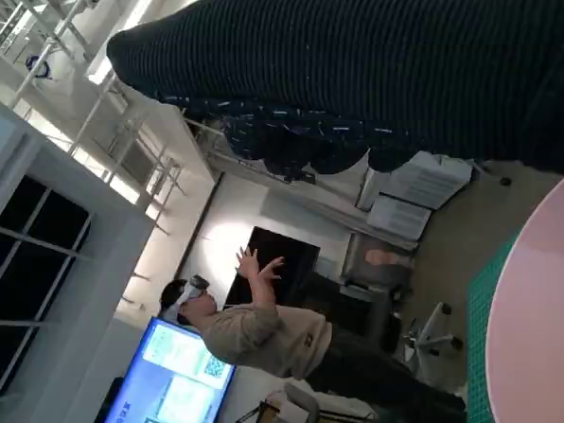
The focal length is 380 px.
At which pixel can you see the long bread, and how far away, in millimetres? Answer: I can't tell, because I don't see any long bread.
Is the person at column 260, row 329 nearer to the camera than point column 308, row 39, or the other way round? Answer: Point column 308, row 39 is in front.
